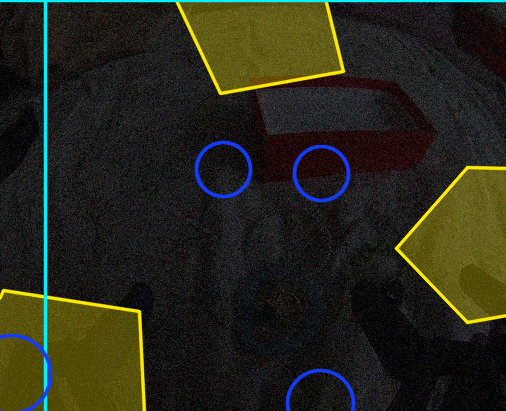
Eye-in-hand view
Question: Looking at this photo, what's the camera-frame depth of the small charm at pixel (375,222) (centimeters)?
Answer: 18.4 centimeters

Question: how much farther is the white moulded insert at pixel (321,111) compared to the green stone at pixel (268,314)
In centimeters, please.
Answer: 5.3 centimeters

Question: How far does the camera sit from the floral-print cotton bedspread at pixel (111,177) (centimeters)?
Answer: 22.0 centimeters

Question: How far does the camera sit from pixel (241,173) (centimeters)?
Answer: 21.1 centimeters

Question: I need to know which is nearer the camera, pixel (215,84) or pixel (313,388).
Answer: pixel (313,388)

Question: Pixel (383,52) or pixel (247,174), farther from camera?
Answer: pixel (383,52)

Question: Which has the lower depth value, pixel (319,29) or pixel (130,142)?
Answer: pixel (130,142)

